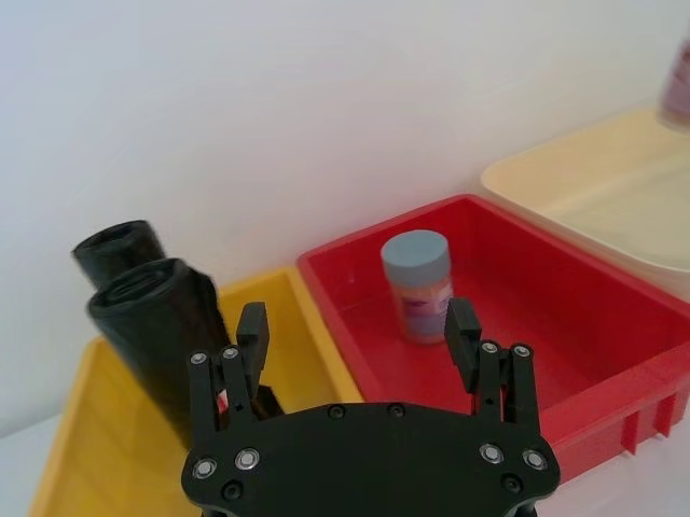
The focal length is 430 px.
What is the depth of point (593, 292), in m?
0.276
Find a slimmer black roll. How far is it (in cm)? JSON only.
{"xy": [116, 246], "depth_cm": 25.1}
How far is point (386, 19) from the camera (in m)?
0.356
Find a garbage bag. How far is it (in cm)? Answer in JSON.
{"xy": [163, 335], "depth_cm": 19.1}
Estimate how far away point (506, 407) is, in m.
0.133
